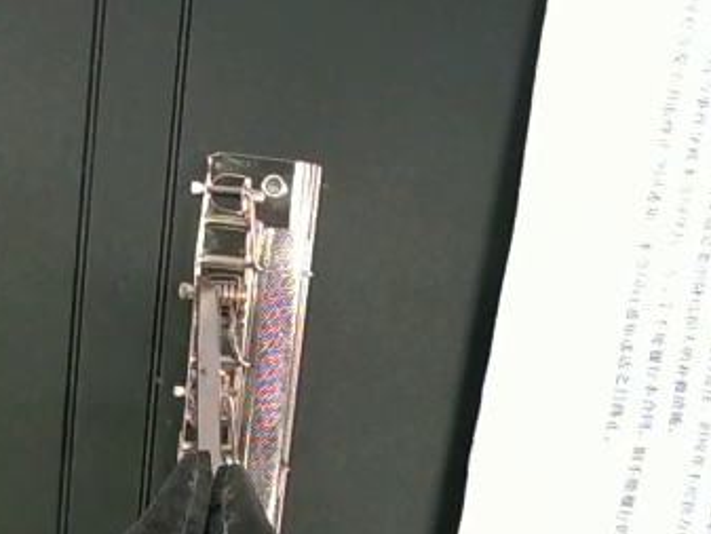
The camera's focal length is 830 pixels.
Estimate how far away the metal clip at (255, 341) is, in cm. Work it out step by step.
Physical size ≈ 2.8 cm
Endpoints: (190, 334), (301, 346)
Size in the image = √((301 - 190)² + (346 - 334)²) = 112 px
Depth = focal length · physical size / size in the image = 830 · 2.8 / 112 = 20.8 cm
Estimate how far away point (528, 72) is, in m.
0.20
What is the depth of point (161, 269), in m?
0.20
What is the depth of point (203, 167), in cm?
19.7
